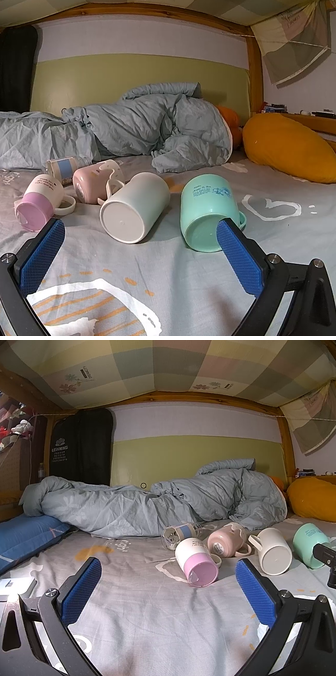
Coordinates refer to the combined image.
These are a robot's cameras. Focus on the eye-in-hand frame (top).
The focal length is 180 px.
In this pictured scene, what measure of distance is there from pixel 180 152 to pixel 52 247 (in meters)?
0.557

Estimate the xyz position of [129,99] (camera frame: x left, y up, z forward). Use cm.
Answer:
(18.0, 33.2, 82.2)

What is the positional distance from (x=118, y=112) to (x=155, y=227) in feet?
1.780

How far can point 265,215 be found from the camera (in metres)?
0.311

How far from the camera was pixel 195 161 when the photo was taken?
62.3 centimetres

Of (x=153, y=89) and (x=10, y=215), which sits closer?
(x=10, y=215)

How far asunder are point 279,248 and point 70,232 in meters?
0.318

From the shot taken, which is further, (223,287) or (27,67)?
(27,67)

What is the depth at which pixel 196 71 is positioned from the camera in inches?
40.27

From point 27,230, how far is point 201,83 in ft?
3.707

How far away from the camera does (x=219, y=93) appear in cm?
109.9

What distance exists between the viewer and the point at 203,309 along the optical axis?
0.139 meters

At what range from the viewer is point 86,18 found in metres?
0.738

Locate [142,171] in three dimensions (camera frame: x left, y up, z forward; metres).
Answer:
(0.081, -0.009, 0.566)

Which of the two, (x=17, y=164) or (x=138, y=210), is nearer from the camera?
(x=138, y=210)

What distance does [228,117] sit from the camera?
868mm

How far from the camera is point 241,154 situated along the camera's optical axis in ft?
2.916
